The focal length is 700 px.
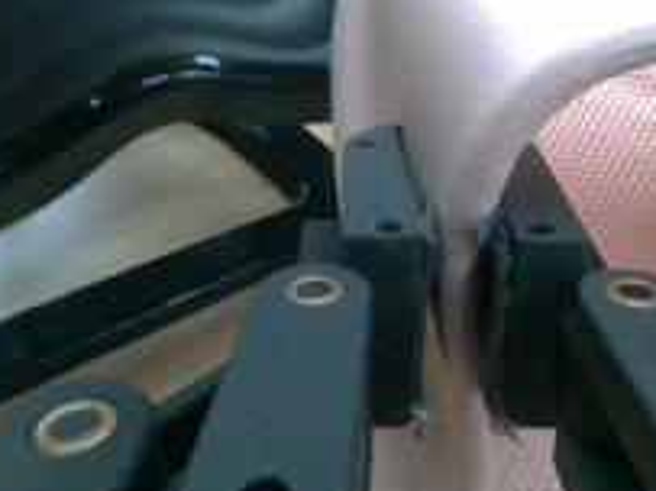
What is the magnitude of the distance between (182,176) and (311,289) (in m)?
0.327

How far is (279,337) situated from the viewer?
6.9cm

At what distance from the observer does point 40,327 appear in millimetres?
287

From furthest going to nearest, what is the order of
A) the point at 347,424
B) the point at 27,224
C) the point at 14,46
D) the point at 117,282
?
1. the point at 27,224
2. the point at 117,282
3. the point at 14,46
4. the point at 347,424

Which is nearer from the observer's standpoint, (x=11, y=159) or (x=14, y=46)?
(x=11, y=159)

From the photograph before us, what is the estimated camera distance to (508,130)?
3.42 inches

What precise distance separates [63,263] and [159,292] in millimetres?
53

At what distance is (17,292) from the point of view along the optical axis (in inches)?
12.28

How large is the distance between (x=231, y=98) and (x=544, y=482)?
0.611 feet

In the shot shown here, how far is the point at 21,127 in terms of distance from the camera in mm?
218

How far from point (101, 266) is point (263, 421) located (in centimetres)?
28.9

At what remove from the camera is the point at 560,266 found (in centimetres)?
7.9

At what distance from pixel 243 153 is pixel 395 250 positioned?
34.0 centimetres

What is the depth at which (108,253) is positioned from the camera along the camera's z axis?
33.7 cm

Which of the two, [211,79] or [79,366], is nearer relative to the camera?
[211,79]

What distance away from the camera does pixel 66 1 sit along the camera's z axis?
0.839 feet

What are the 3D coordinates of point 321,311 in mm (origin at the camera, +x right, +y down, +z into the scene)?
(0, 7, 72)

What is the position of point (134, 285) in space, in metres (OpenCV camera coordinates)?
(-0.082, 0.017, 0.310)

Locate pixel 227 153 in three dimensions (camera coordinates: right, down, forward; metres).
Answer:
(-0.058, -0.054, 0.414)

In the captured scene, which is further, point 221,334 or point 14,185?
point 221,334

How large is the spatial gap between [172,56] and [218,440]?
0.223 meters

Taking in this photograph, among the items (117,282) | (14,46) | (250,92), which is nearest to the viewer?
(14,46)

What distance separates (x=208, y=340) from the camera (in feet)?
1.009
